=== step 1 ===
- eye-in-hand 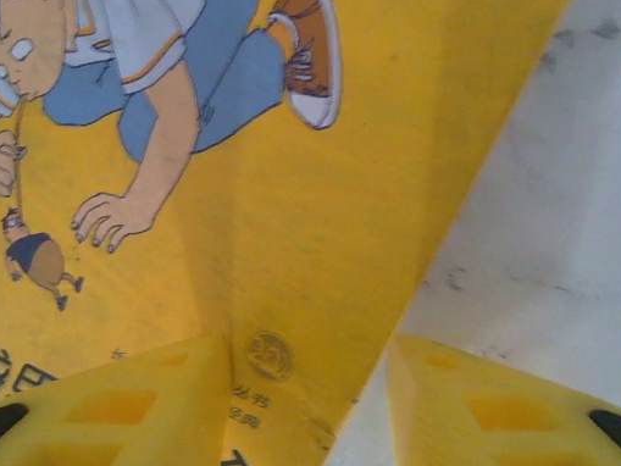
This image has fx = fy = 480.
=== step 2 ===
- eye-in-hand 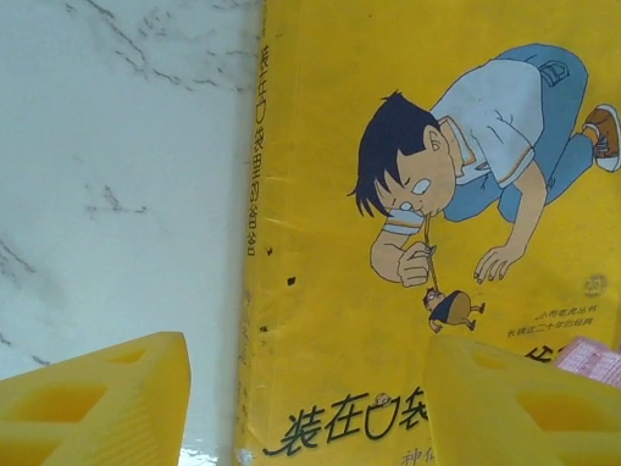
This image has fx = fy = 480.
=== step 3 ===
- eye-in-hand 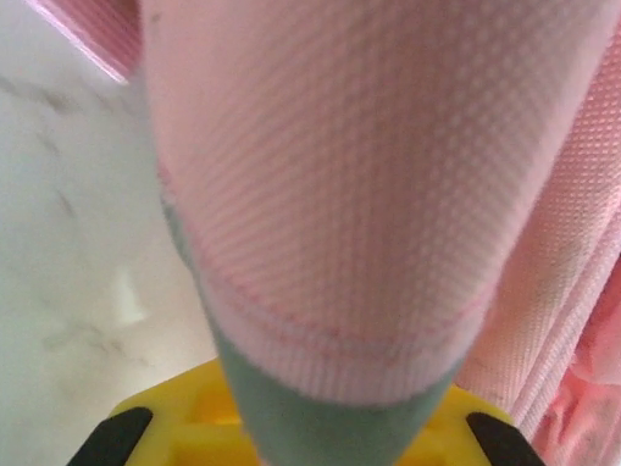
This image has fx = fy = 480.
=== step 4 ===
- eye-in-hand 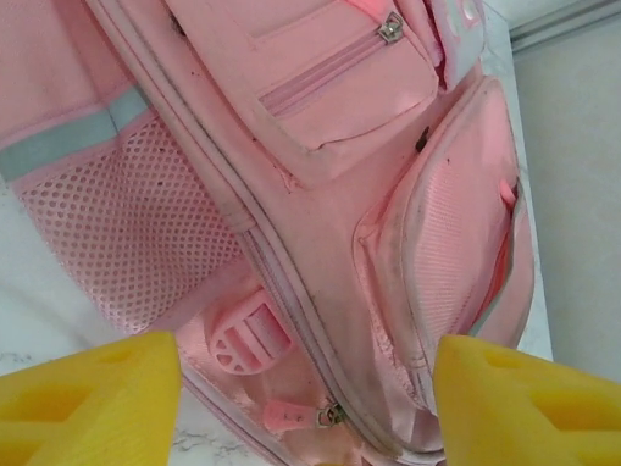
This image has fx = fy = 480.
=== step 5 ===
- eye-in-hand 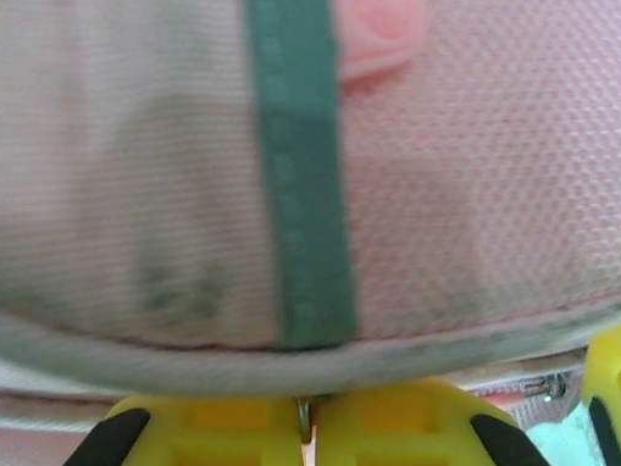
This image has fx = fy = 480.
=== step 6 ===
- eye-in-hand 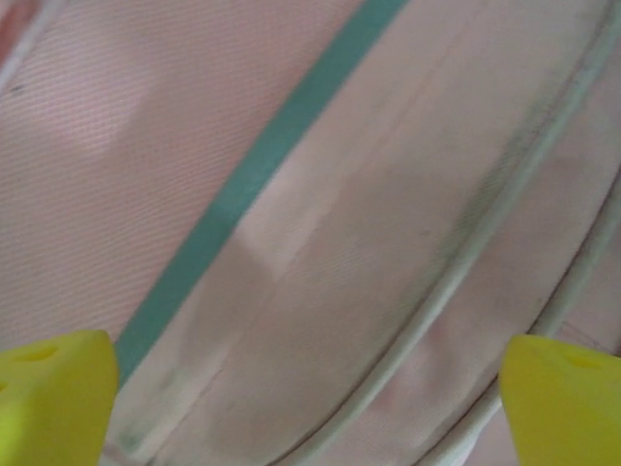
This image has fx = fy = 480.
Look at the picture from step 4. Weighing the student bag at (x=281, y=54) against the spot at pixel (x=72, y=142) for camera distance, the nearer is the spot at pixel (x=72, y=142).
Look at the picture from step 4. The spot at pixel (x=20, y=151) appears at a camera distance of 14.4 centimeters.
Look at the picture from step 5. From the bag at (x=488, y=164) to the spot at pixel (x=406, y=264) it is 1.9 centimeters.
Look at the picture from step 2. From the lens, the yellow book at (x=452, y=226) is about 15.2 centimeters away.
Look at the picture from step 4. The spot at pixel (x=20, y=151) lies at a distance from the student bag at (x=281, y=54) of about 9.5 centimeters.
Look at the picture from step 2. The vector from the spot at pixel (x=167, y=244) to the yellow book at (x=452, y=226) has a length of 8.7 centimeters.
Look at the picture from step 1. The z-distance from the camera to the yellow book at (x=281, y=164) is 8.4 centimeters.
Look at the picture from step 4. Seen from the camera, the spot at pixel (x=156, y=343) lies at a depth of 8.4 centimeters.
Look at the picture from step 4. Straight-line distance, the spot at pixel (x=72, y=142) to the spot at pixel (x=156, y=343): 9.5 centimeters.
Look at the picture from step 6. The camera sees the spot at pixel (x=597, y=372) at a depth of 7.6 centimeters.
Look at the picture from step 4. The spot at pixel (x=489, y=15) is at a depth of 63.7 centimeters.
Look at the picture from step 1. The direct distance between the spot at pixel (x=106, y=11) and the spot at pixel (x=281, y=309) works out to 6.6 centimeters.
